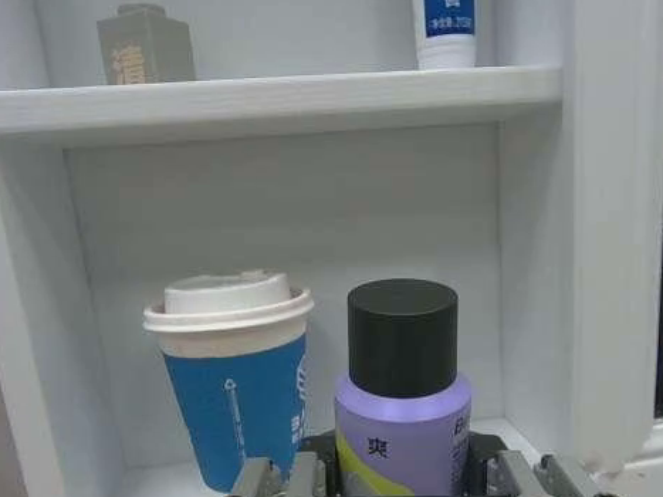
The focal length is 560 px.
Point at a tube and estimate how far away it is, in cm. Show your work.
Location: (443, 14)
Opposite edges: (415, 21), (475, 19)
Size in pixels = √((475 - 415)² + (21 - 19)²) = 60 px
Physical size ≈ 3.1 cm
Depth = focal length × physical size / size in pixels = 560 × 3.1 / 60 = 28.9 cm
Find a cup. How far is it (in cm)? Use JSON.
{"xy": [230, 377], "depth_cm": 27.1}
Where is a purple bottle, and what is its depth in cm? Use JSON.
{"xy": [401, 399], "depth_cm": 17.1}
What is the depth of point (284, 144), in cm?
33.0
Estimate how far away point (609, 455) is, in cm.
28.6
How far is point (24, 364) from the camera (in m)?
0.26
